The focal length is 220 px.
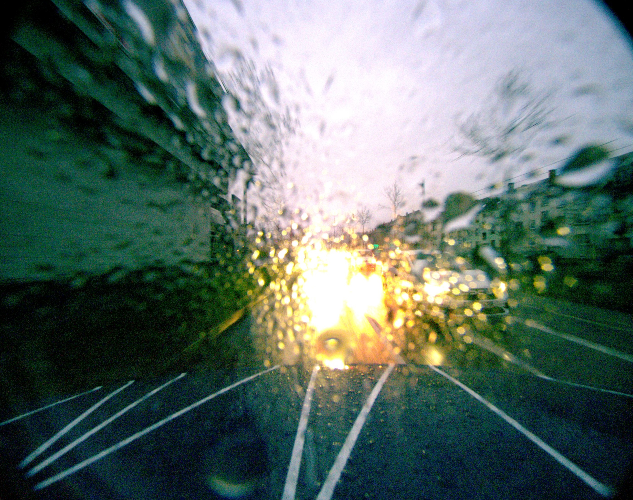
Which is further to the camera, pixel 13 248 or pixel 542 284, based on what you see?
pixel 13 248

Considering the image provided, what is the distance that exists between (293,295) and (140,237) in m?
14.0

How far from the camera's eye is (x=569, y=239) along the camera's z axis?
34558 millimetres

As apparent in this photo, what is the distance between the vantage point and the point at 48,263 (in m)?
10.2

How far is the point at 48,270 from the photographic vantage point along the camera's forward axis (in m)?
10.2

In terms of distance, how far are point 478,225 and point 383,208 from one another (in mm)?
44807

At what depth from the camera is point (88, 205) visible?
39.6ft

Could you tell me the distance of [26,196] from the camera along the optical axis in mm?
9462

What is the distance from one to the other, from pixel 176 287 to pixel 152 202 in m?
11.0

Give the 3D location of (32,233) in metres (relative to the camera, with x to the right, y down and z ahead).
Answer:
(-12.35, -0.81, 9.63)

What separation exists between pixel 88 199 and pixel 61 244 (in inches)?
110

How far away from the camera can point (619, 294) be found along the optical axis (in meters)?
6.38

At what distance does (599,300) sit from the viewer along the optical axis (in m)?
5.83

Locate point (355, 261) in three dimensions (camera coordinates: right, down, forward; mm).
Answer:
(3144, 704, 18276)

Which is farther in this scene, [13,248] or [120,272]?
[120,272]

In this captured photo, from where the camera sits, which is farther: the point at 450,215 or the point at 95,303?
the point at 450,215

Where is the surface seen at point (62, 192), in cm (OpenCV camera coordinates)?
(-1240, -293, 1081)

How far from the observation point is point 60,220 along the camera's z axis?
1070 centimetres

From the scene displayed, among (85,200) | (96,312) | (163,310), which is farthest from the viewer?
(85,200)

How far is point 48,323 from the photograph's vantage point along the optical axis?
5084 millimetres

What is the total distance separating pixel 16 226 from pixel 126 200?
5.93m

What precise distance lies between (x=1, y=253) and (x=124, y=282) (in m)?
3.99

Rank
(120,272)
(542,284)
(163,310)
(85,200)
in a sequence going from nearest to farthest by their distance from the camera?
(163,310) < (542,284) < (85,200) < (120,272)
